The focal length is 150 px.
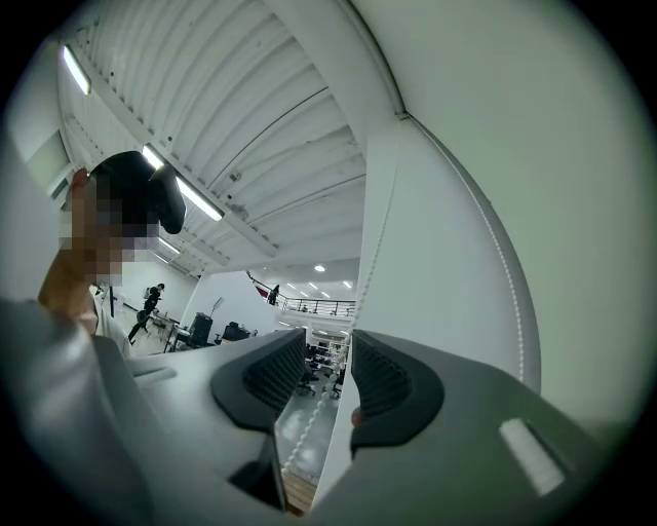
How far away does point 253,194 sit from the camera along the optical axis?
152.6 centimetres

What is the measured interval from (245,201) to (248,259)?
4.314 feet

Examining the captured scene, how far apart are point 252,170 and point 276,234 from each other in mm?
980

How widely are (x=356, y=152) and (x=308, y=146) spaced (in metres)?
0.36

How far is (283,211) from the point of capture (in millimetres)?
1666

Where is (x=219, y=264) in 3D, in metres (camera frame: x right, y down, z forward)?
(-2.684, 0.145, 3.316)

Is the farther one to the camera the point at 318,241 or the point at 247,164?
the point at 318,241

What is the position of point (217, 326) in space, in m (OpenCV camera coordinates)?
(-3.278, 1.977, 3.741)

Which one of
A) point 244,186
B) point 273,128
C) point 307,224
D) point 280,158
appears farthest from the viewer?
point 307,224

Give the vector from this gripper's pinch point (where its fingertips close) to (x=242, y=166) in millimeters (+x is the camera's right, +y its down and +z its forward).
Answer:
(-814, -924, 1128)

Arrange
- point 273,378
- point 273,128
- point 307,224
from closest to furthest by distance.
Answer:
point 273,378
point 273,128
point 307,224

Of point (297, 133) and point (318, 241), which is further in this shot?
point (318, 241)

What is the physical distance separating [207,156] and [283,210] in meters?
0.99

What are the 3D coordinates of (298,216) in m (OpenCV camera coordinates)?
(-0.352, -0.480, 1.703)

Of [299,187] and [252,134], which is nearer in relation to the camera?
[252,134]

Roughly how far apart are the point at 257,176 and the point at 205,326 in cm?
427.0

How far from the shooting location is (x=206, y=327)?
339.1 centimetres

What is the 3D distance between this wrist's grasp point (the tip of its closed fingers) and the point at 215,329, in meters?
5.25

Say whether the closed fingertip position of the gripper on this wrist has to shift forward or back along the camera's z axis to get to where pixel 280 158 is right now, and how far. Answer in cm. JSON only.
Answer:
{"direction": "forward", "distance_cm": 102.9}

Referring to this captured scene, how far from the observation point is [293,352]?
0.270ft

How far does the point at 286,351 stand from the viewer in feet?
0.25

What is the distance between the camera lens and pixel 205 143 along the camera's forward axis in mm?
1006

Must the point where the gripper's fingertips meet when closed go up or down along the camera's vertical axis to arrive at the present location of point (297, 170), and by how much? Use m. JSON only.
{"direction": "up", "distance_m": 0.814}

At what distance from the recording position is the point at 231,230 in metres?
2.17

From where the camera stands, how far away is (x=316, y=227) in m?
1.82

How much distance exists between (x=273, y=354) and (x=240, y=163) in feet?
5.50

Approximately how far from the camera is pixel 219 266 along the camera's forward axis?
132.10 inches
